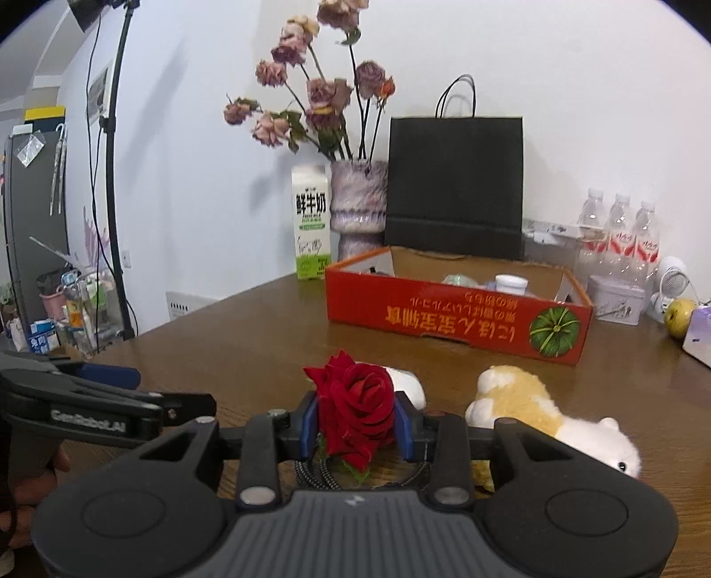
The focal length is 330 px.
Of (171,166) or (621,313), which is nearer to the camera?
(621,313)

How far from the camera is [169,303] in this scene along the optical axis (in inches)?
47.77

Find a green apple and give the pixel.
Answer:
(680, 316)

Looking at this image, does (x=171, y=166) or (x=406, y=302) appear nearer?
(x=406, y=302)

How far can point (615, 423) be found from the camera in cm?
15.6

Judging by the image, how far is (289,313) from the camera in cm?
48.0

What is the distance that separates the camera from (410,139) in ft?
1.759

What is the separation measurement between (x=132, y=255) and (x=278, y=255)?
92.8cm

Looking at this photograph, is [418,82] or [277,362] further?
[418,82]

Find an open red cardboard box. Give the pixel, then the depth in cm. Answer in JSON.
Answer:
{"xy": [453, 316], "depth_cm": 36.2}

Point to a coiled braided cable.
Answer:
(311,476)

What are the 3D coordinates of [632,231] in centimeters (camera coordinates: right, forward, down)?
(52.7, 45.1, -17.1)

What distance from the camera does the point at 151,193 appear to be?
1.075m

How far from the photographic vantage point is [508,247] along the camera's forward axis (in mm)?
516

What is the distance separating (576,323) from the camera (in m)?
0.296

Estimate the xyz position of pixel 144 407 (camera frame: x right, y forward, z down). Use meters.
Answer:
(-0.087, 0.111, 0.035)

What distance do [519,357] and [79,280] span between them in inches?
71.75

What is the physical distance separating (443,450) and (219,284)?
108.8 centimetres

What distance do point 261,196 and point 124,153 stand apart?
95.6 centimetres

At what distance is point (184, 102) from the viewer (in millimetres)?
866
